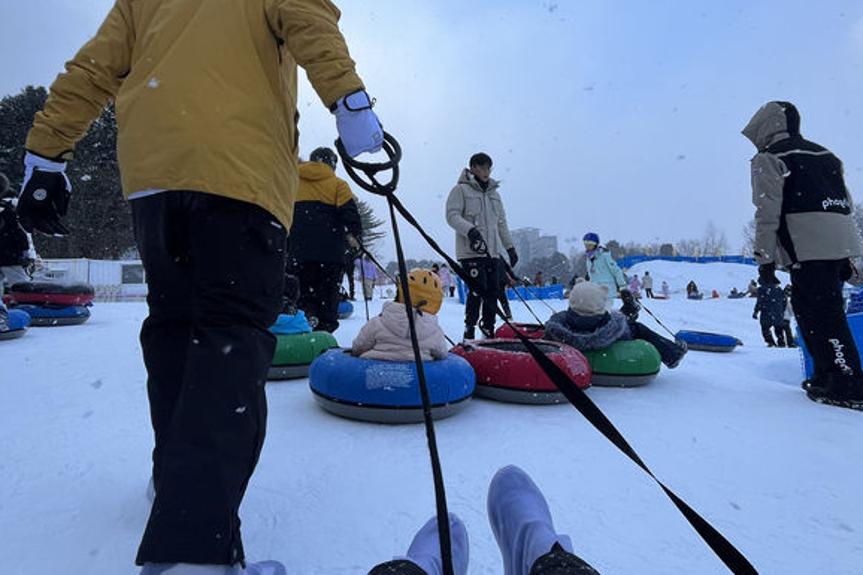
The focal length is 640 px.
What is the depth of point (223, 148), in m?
1.354
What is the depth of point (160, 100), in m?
1.368
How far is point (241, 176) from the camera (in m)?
1.359
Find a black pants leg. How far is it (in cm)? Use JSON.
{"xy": [206, 365], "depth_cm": 132.5}
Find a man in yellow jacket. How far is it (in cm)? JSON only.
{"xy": [203, 233], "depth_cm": 136.2}
